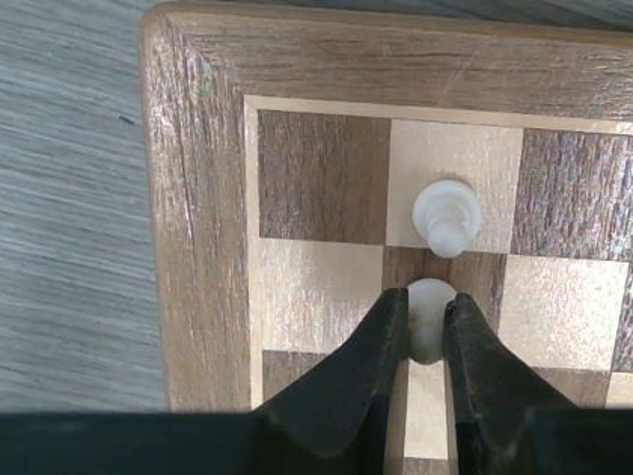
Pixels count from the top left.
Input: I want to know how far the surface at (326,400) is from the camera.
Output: 3.3 inches.
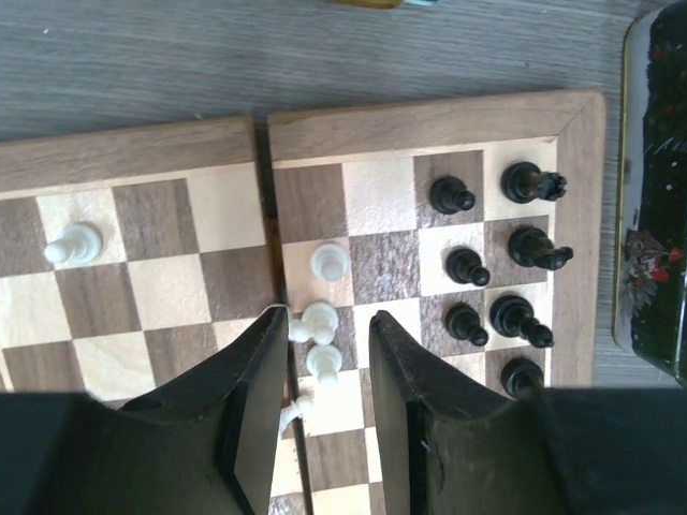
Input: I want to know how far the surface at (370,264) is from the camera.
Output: 7.9 inches.
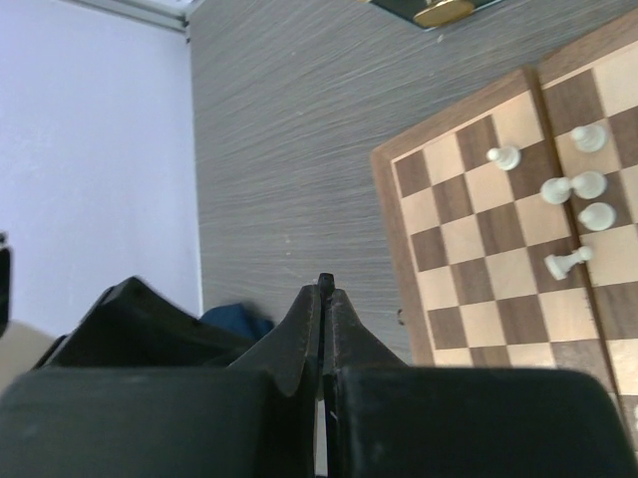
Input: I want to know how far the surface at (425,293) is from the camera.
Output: 13.2 inches.
